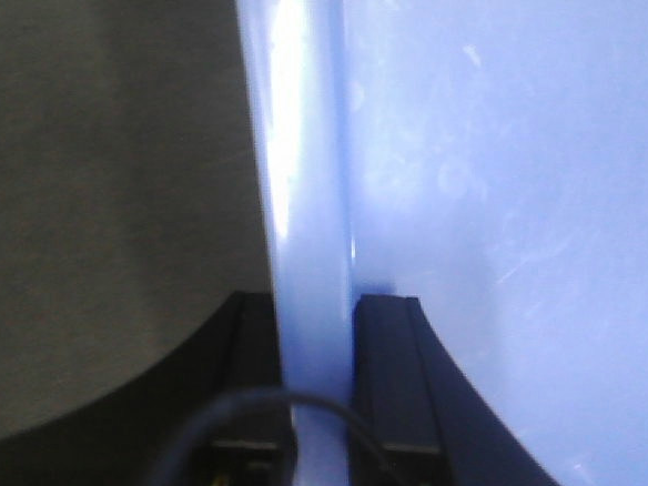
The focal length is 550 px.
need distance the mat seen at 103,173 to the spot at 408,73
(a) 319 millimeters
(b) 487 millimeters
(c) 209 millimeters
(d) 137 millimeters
c
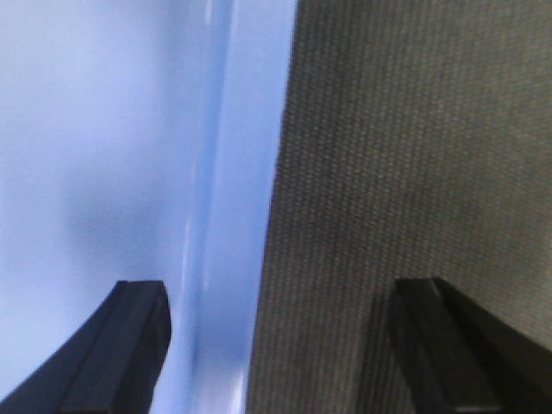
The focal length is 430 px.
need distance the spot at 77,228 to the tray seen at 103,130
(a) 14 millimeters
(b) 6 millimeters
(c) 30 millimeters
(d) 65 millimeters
c
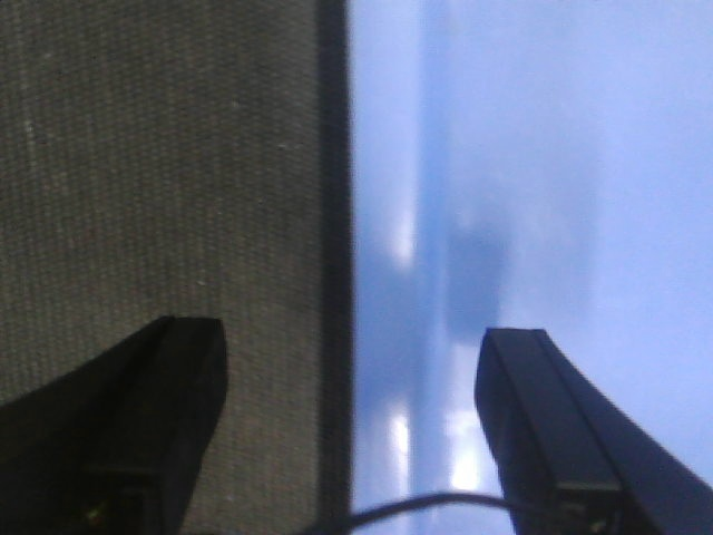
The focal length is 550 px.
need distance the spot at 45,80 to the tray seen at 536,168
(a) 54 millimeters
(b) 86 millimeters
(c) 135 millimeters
c
